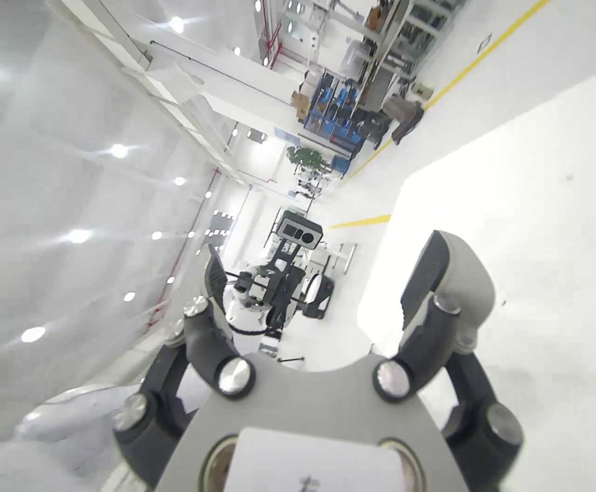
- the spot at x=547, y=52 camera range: 122 centimeters
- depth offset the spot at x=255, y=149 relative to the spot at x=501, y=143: 705 centimeters
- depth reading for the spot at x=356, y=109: 388 centimeters
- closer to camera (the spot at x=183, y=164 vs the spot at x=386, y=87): the spot at x=386, y=87
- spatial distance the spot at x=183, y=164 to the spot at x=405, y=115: 633 centimeters
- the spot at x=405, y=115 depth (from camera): 274 centimeters
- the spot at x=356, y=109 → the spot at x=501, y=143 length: 403 centimeters
